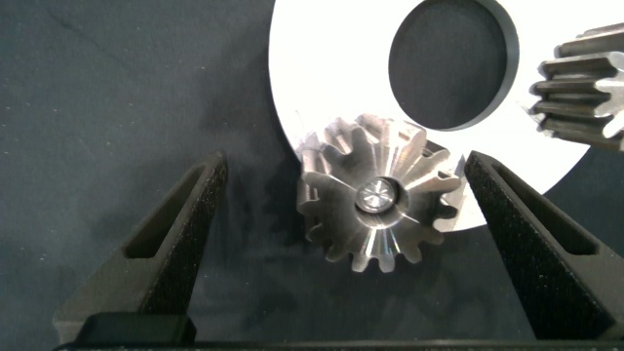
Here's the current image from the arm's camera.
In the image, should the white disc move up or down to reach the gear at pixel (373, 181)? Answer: down
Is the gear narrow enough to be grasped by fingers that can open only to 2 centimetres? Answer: no
